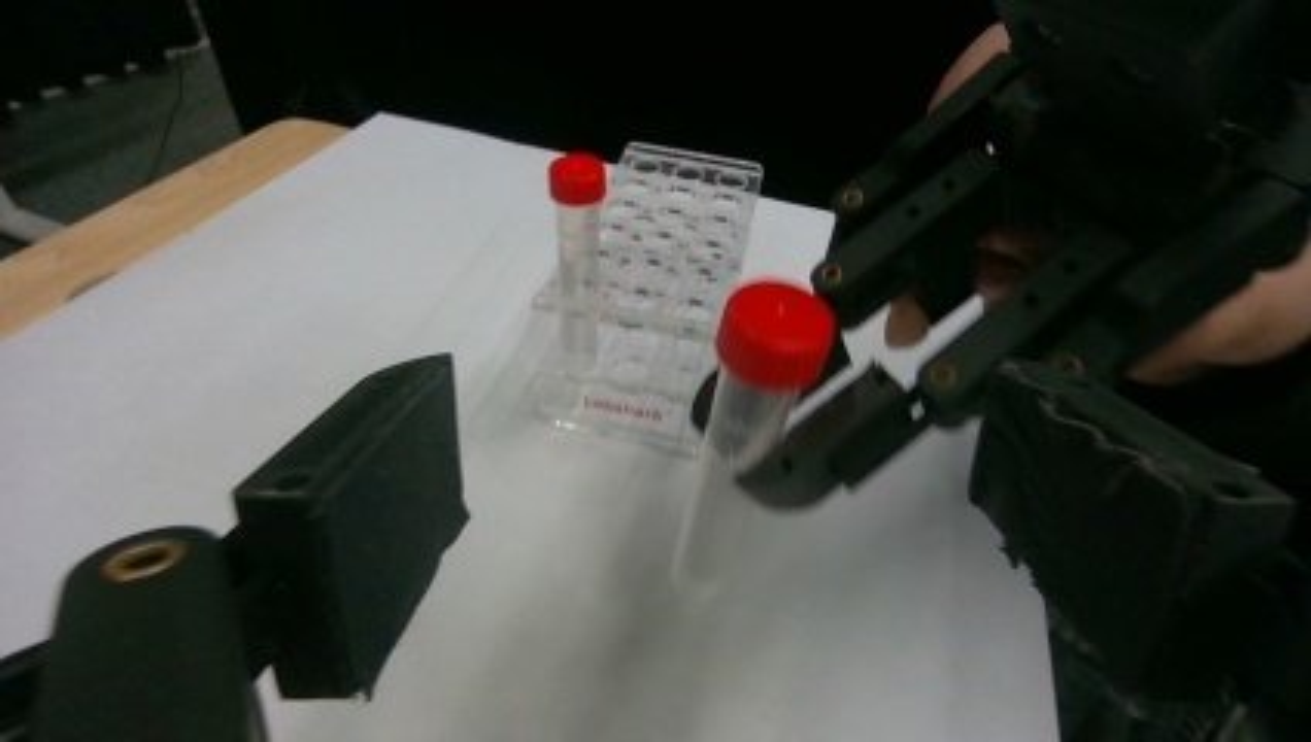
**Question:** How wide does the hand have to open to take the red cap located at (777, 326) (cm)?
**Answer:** 2.1 centimeters

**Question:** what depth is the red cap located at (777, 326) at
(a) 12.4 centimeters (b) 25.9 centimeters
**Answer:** (a)

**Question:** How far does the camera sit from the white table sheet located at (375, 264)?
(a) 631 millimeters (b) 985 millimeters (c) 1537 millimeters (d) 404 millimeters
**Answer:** (d)

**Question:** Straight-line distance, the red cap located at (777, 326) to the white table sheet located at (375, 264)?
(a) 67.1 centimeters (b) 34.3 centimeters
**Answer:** (b)

